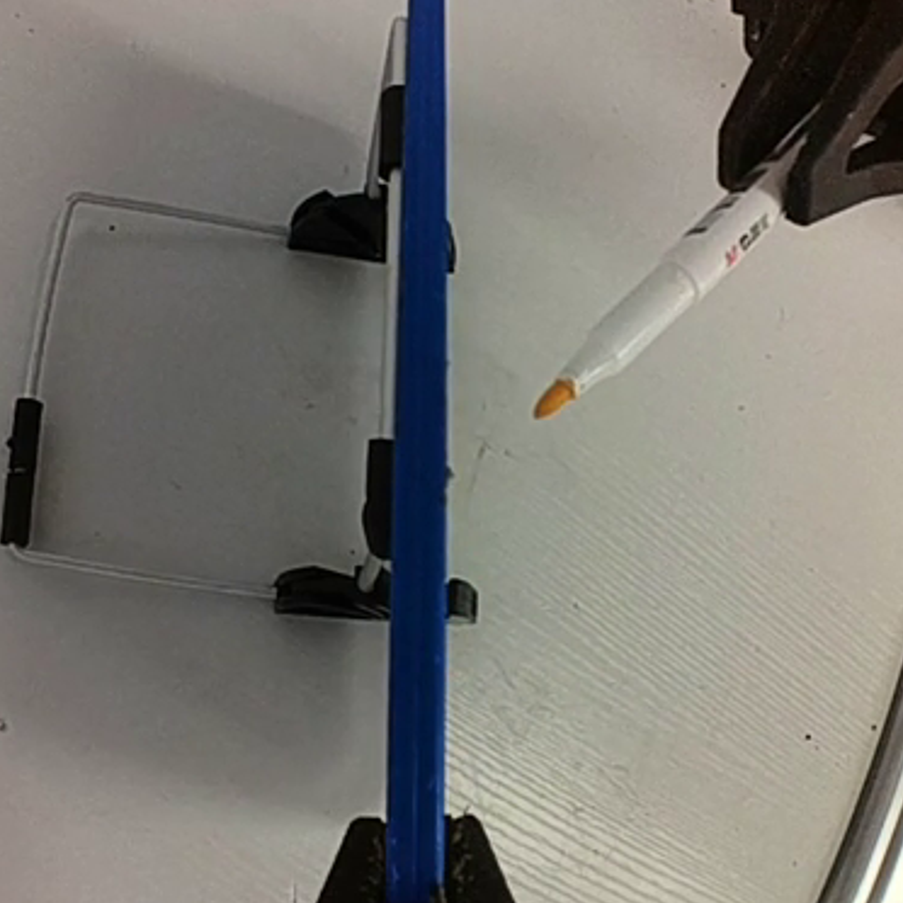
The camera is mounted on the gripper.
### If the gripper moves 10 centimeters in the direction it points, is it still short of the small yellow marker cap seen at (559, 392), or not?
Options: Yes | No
No

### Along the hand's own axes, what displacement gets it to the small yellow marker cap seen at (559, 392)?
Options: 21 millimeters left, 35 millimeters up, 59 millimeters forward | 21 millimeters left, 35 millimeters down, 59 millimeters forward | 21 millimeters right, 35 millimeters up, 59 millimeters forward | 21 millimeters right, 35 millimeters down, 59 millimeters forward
21 millimeters right, 35 millimeters up, 59 millimeters forward

